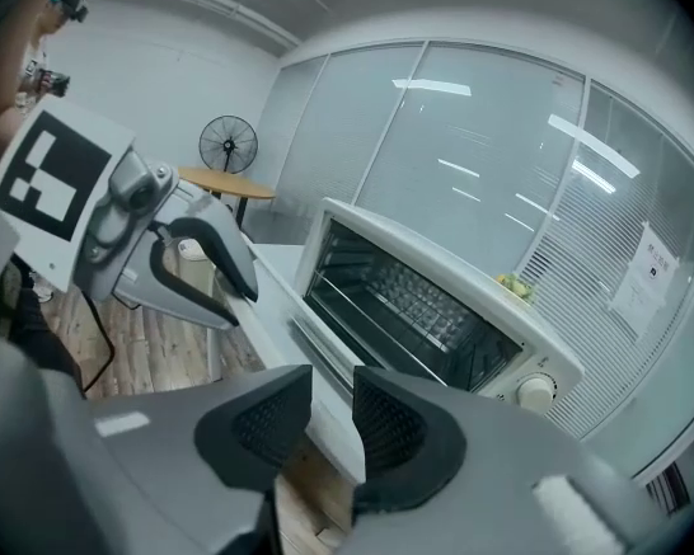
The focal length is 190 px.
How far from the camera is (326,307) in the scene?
355 millimetres

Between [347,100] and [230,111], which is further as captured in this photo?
[230,111]

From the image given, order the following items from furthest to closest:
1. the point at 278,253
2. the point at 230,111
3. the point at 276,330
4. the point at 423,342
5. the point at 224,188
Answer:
the point at 230,111
the point at 224,188
the point at 278,253
the point at 423,342
the point at 276,330

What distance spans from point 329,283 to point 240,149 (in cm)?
279.9

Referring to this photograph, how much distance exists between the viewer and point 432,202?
102.9cm

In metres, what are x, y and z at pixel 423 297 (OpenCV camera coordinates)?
(0.188, 0.050, 0.456)

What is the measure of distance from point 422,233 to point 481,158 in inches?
21.18

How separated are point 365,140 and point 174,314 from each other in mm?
1550

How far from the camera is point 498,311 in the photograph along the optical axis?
0.174m

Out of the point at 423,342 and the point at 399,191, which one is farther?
the point at 399,191

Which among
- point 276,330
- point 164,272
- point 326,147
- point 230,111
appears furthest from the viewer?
point 230,111

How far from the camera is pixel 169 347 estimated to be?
79.7 cm

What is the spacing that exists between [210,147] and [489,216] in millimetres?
3061

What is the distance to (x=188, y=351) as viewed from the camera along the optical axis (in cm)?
84.6

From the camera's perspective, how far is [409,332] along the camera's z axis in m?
0.450

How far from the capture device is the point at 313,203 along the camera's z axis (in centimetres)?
160.8

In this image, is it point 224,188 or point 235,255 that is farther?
point 224,188

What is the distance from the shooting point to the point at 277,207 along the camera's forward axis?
1.949 m

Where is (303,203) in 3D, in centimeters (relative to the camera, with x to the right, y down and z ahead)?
(-40.4, -69.0, 169.0)

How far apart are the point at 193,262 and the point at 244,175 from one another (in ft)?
6.956

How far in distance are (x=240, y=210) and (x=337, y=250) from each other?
1.909 m

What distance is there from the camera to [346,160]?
135.3 centimetres

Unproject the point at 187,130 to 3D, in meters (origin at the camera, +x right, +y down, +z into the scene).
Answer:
(-2.063, -1.940, 1.639)
